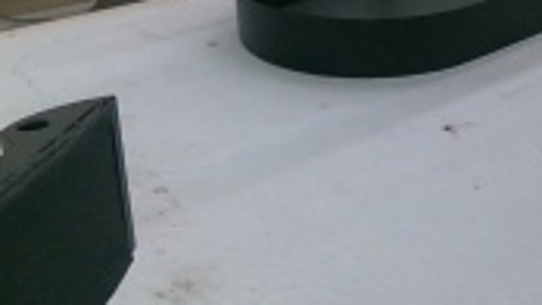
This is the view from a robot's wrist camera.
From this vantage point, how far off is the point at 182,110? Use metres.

0.307

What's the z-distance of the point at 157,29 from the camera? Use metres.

0.402

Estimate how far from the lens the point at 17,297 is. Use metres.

0.074

